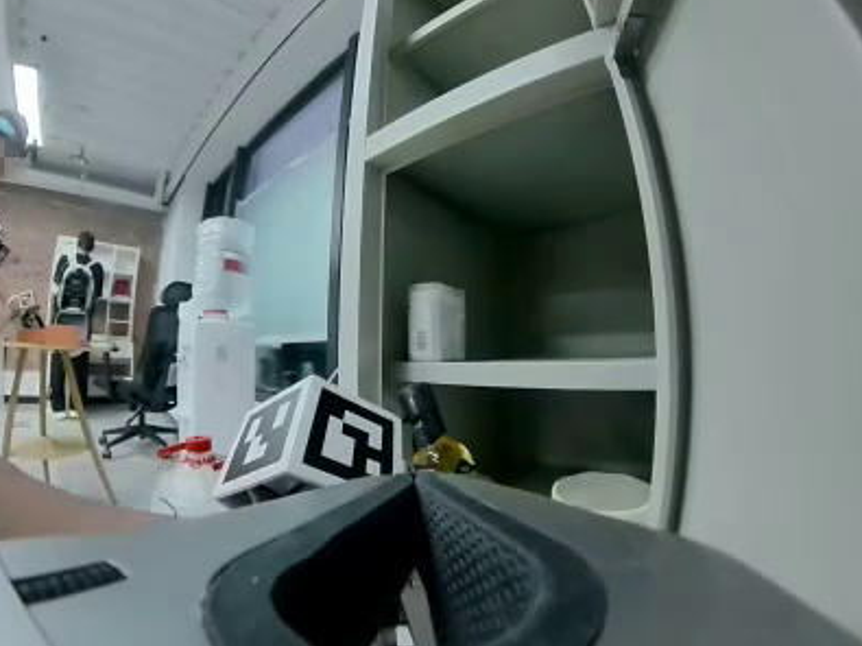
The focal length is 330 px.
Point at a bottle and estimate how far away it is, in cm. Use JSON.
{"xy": [439, 452], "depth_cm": 26.7}
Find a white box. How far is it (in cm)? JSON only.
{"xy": [317, 437], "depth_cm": 15.1}
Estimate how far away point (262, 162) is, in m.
2.504
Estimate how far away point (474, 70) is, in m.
0.445
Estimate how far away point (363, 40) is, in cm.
36.5
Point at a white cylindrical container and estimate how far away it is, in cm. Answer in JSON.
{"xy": [435, 304], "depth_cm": 33.4}
